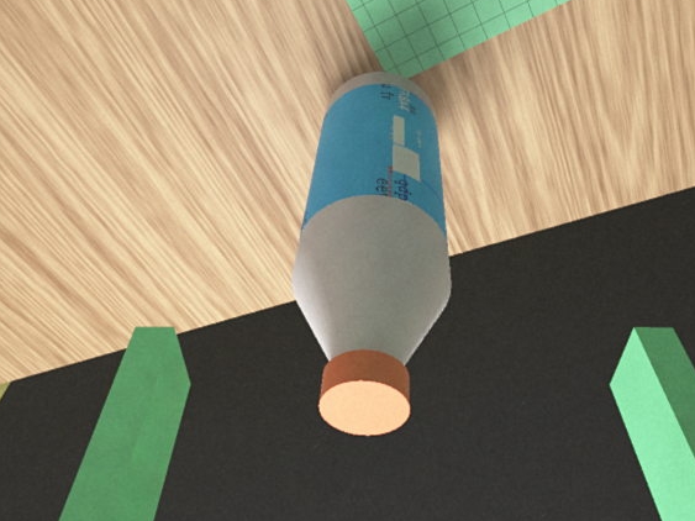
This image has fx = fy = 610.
The camera sees the bottle located at x=373, y=247 at a depth of 221 millimeters.
Of the spot at x=569, y=310 and the spot at x=240, y=196, the one nearer the lens is the spot at x=240, y=196.
The depth of the spot at x=183, y=429 is 711 millimeters.
